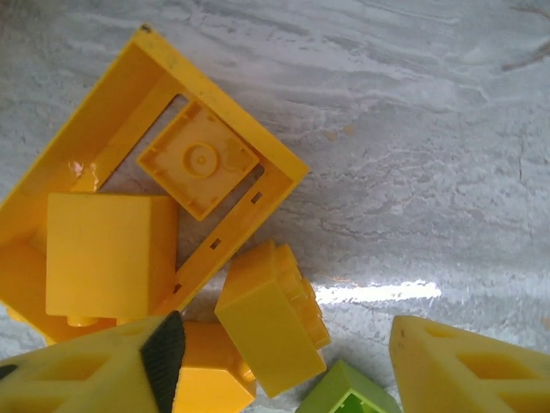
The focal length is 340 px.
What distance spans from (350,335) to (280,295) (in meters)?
0.07

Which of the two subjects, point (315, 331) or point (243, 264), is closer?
point (315, 331)

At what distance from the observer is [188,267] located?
0.14m

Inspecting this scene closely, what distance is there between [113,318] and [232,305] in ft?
0.17

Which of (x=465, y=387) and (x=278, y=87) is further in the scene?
(x=278, y=87)

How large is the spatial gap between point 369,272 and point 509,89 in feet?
0.30

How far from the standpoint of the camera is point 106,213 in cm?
10.2

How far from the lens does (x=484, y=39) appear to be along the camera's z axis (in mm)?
130

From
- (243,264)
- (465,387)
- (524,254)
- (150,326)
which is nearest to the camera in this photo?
(465,387)

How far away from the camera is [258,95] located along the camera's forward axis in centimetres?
13.0

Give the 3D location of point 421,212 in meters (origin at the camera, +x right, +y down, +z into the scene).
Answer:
(0.059, 0.002, 0.139)

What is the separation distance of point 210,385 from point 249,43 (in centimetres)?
12.3

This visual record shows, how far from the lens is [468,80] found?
0.13 metres

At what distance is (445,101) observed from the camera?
13.3 cm

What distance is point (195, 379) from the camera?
0.370 feet

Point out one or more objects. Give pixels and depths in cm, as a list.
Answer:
- studded orange brick (271, 330): 9.4 cm
- orange block (107, 253): 10.3 cm

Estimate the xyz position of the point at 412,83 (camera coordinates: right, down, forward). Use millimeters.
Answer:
(52, -49, 131)

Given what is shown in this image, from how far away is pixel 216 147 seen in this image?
4.93 inches
